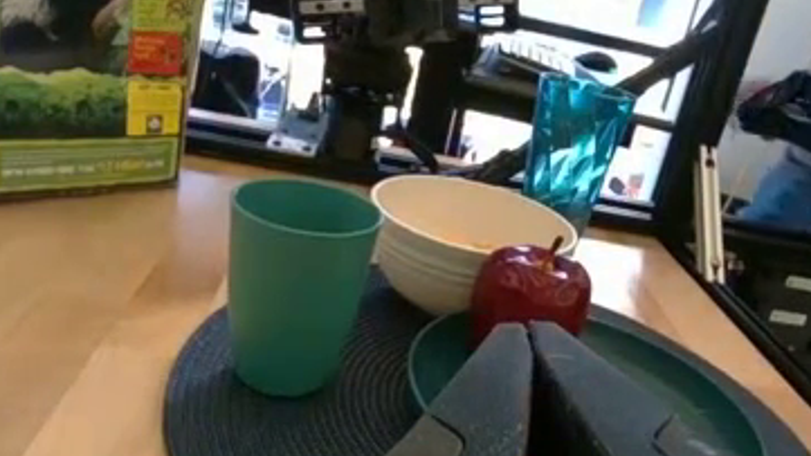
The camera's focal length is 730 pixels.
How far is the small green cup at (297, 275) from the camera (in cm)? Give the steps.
True size ≈ 11.8 cm
Edges: (281, 394), (311, 182)
Size in pixels = √((311 − 281)² + (394 − 182)²) = 214 px
Distance = focal length × true size ÷ size in pixels = 730 × 11.8 ÷ 214 = 40.3 cm
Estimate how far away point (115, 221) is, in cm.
55.0
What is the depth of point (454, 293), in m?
0.472
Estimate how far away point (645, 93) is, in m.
0.761
